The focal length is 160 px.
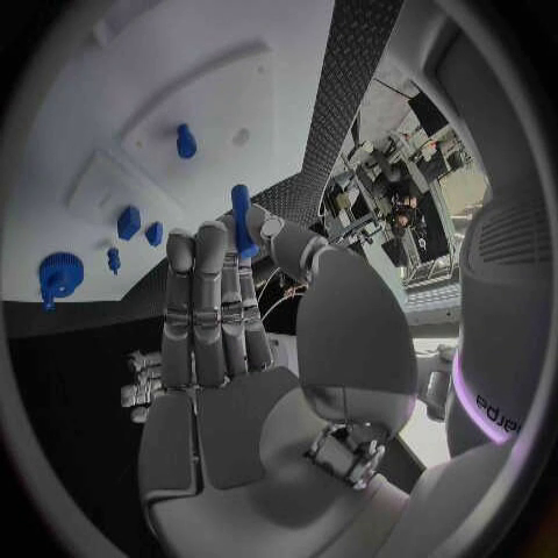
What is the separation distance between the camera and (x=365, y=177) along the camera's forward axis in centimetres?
196.7

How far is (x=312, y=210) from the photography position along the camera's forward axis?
0.44 m

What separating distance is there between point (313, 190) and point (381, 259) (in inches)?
150.58

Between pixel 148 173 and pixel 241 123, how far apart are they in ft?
0.28

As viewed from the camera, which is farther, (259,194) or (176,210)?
(259,194)

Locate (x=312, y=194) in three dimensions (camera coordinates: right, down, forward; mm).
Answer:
(86, -155, 336)

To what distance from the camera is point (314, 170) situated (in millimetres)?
249

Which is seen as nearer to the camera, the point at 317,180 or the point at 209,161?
the point at 209,161

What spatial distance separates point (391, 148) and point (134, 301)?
304.7cm

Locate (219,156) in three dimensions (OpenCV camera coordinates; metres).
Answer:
(-0.053, -0.093, 0.126)

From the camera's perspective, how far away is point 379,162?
1691 mm

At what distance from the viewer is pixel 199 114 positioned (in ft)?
0.26

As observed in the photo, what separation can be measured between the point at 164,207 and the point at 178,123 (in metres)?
0.08

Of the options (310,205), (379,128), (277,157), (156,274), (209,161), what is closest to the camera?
(209,161)

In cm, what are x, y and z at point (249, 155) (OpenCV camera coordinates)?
(-2.7, -10.6, 14.7)

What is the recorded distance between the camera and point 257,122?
4.47 inches

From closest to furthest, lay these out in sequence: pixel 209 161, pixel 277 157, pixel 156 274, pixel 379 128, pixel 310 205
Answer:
1. pixel 209 161
2. pixel 277 157
3. pixel 156 274
4. pixel 310 205
5. pixel 379 128

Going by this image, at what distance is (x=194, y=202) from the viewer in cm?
16.3

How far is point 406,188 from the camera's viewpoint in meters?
1.77

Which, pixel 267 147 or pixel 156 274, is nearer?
pixel 267 147

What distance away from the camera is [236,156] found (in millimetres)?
139

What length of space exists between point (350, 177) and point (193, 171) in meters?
1.29

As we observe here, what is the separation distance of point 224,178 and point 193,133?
0.224 feet
